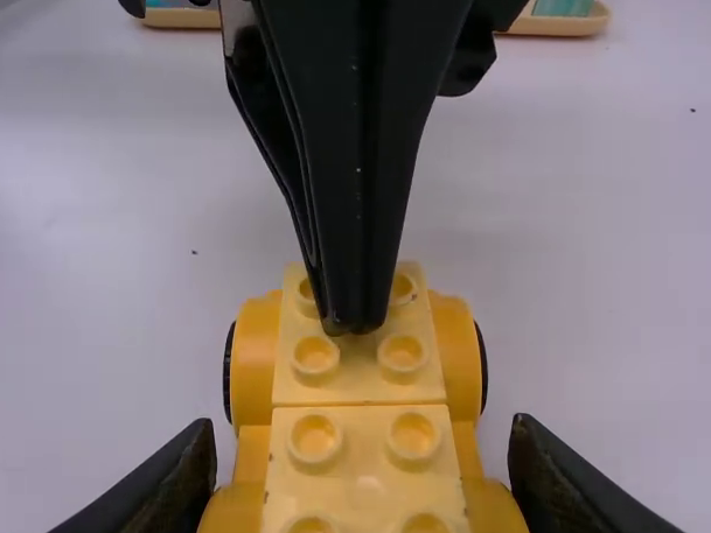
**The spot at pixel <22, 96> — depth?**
Somewhere near 26.3 centimeters.

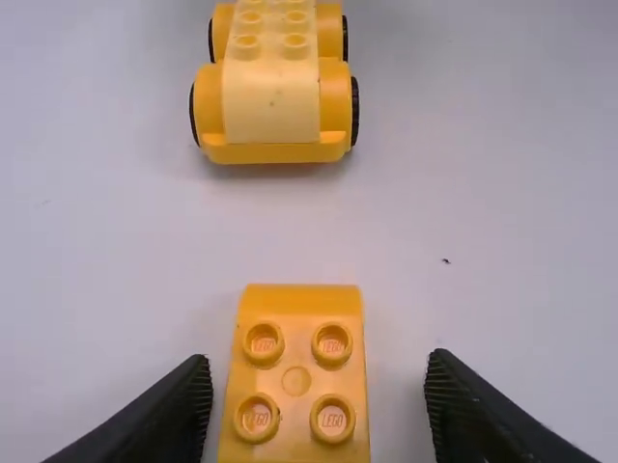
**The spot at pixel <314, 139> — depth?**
Somewhere near 13.0 centimeters.

